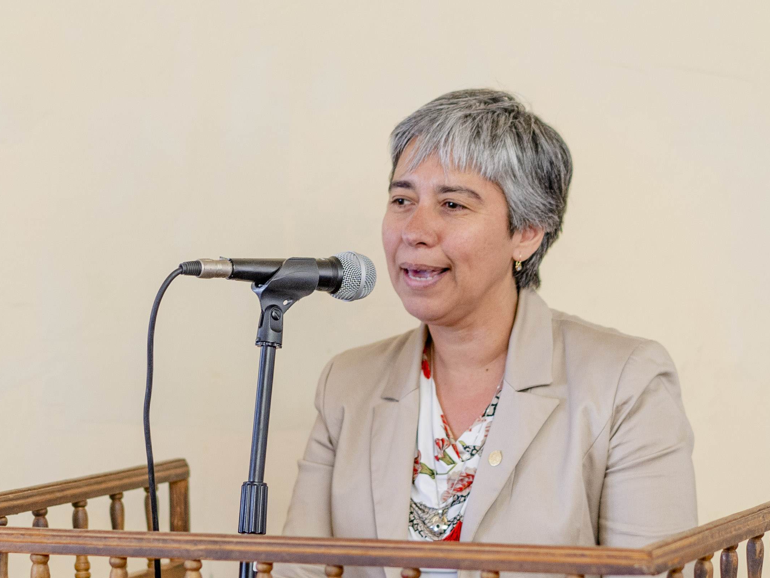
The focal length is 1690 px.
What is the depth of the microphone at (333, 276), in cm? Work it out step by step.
Edge pixels: (180, 274), (376, 274)
True size parallel to the image plane ≈ 21.6 cm
Apparent size = 376 - 180 = 196 px
Distance = focal length · true size / apparent size = 1690 · 21.6 / 196 = 186.2 cm
